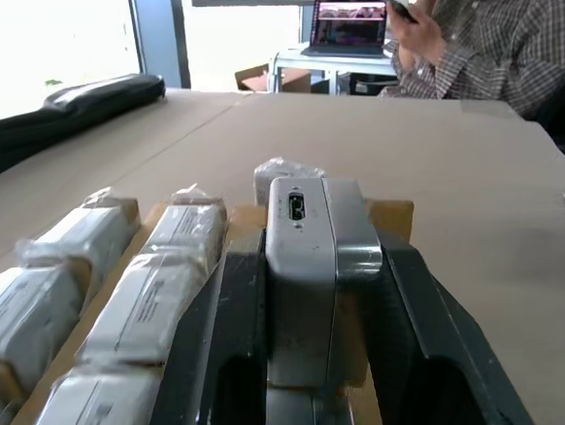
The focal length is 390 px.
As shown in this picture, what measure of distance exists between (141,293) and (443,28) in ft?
3.344

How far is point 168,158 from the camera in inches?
14.36

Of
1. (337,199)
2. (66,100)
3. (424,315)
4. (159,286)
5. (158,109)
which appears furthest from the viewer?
(158,109)

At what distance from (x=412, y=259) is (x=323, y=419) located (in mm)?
44

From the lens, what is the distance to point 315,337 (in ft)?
0.260

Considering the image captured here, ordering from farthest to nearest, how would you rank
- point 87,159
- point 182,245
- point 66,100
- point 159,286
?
1. point 66,100
2. point 87,159
3. point 182,245
4. point 159,286

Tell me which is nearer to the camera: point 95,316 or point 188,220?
point 95,316

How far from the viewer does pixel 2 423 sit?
96 mm

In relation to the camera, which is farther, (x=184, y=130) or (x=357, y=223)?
(x=184, y=130)

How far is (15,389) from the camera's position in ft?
0.330

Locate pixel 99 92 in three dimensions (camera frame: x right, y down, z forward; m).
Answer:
(-0.228, -0.149, 0.466)

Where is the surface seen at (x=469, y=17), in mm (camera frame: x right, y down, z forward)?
(429, -447, 880)

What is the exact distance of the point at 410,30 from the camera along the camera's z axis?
2.728 ft

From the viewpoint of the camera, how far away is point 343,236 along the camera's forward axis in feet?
0.248

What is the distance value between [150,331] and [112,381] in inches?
0.68

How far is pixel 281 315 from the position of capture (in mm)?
76

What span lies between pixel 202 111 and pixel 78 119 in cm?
16.0

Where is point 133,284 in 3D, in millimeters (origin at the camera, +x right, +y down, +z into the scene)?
(-49, 24, 124)

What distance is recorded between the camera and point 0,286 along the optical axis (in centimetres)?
12.5

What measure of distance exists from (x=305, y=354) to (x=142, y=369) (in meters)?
0.045

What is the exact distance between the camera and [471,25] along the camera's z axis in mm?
873

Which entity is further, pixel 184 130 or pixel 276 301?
pixel 184 130
